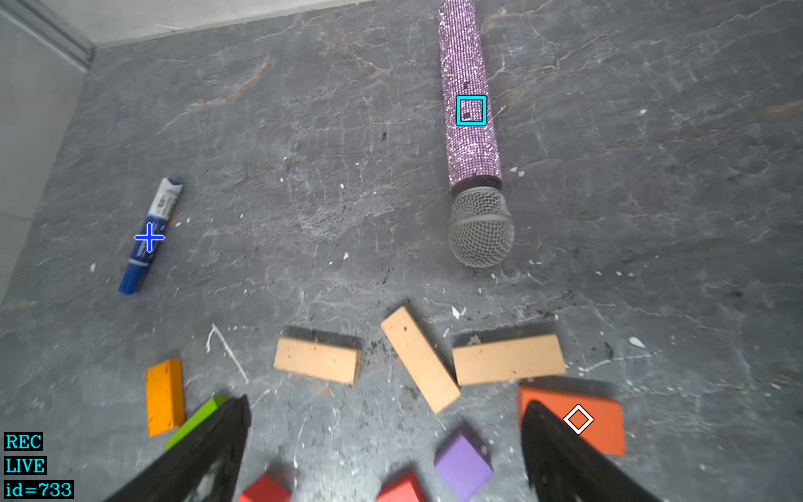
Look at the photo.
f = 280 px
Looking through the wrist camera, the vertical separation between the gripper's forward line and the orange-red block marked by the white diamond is 91 mm down.
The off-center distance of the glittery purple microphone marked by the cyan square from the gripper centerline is 73 mm right.
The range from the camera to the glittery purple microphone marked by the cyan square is 227 mm.
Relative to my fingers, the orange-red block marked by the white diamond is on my right.
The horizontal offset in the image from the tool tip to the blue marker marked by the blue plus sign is 261 mm left.
